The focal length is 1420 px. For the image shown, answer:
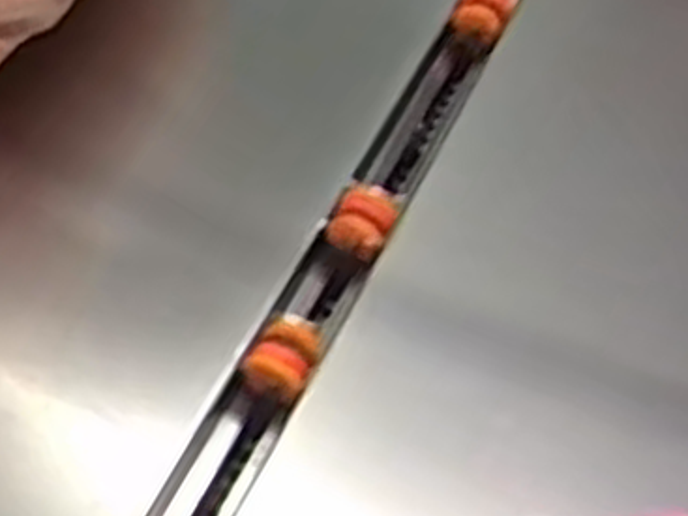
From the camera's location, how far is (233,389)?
67.8 centimetres

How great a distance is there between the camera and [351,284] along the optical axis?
75.3cm

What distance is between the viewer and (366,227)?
28.91 inches

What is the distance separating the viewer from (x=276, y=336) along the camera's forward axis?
0.674 m

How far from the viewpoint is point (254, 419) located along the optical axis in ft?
2.268

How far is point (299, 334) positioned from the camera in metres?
0.672

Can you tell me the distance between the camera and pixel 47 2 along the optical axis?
0.723m

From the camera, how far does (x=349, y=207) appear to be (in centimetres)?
73.6

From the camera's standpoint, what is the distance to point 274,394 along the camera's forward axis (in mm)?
677
